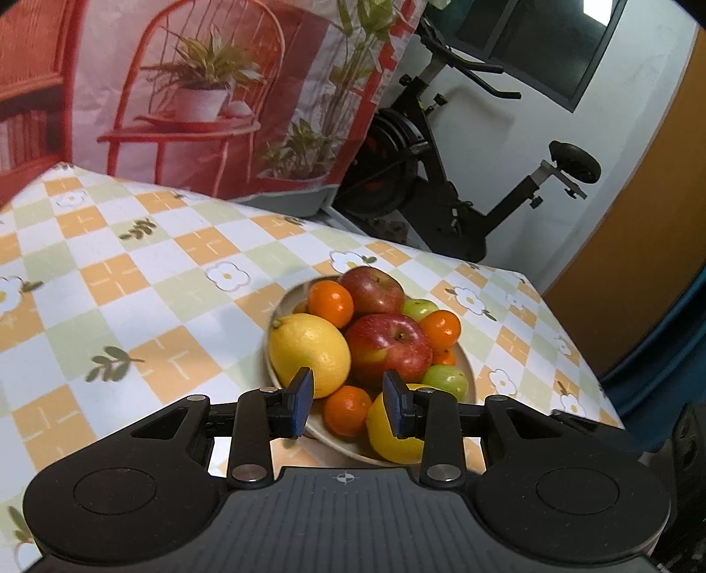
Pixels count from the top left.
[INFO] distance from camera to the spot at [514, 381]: 35.2 centimeters
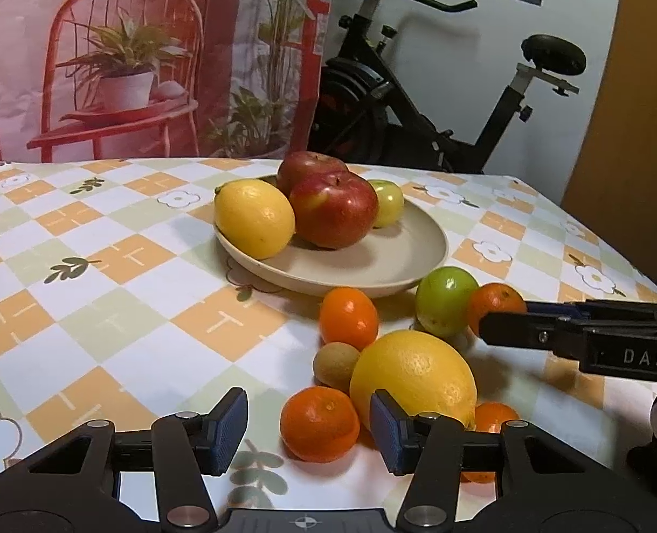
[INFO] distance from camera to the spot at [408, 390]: 16.2 centimeters
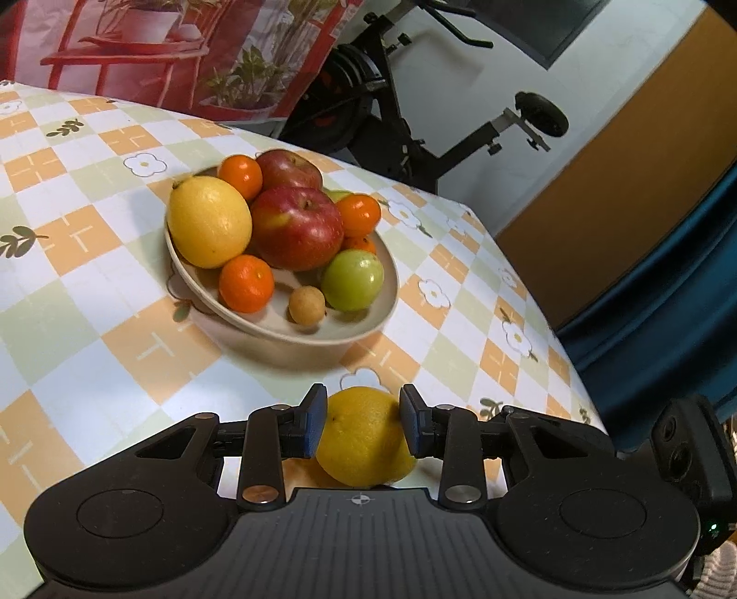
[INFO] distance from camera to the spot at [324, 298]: 25.9 centimeters
